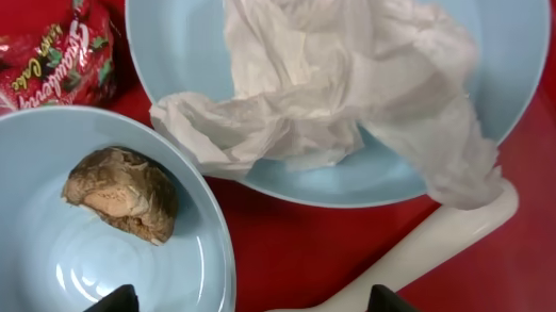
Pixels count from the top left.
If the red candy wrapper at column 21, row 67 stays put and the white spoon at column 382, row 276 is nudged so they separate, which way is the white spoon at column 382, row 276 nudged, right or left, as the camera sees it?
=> right
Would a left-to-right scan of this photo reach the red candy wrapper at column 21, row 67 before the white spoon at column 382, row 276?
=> yes
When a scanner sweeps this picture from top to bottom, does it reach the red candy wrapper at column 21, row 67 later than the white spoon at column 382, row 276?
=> no
